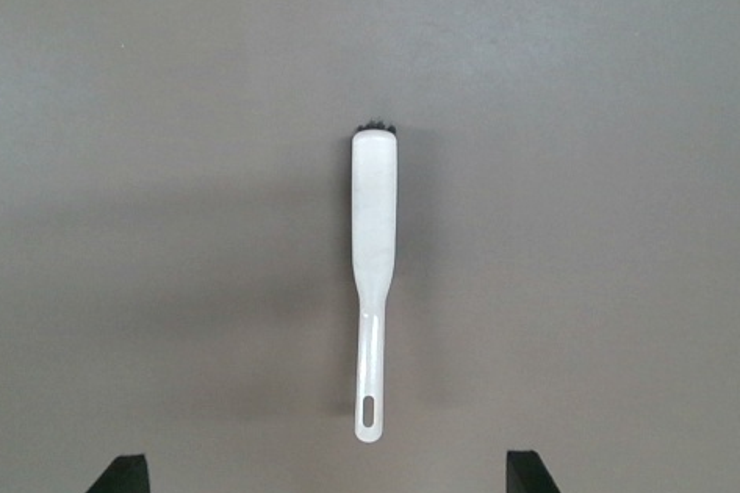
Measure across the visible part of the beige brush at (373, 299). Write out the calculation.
Actual span ≈ 30.1 cm
Edge pixels: (373, 127), (373, 442)
Apparent span = 442 - 127 = 315 px
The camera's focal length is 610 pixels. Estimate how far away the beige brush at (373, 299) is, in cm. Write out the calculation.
Distance = focal length * actual span / apparent span = 610 * 30.1 / 315 = 58.3 cm
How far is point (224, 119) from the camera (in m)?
0.56
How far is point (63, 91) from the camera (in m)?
0.56
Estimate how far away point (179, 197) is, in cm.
58.4
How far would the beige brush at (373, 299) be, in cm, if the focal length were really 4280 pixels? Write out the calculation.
Distance = focal length * actual span / apparent span = 4280 * 30.1 / 315 = 409.0 cm
